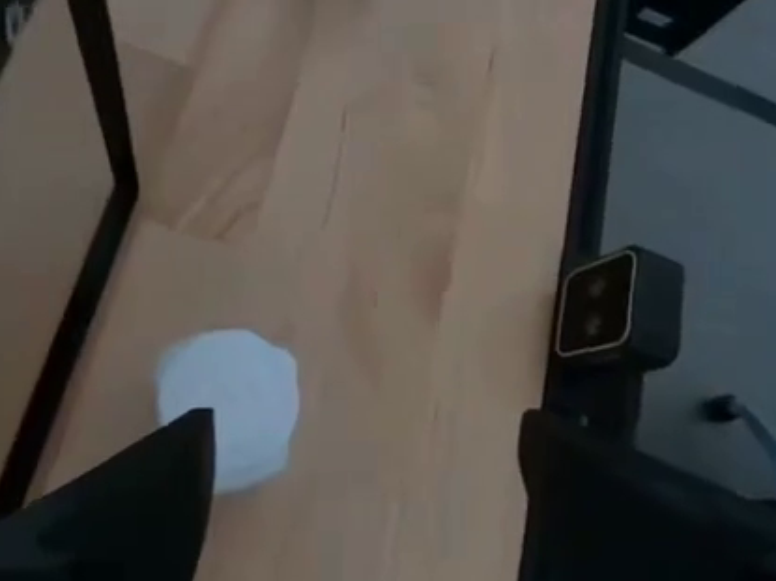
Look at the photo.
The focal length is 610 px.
side-to-side offset of the white bottle at (229, 408) from fingertips
=> 3.7 centimeters to the left.
How far away along the pointing direction is the white bottle at (229, 408) from the gripper fingertips?
=> 5.9 centimeters.
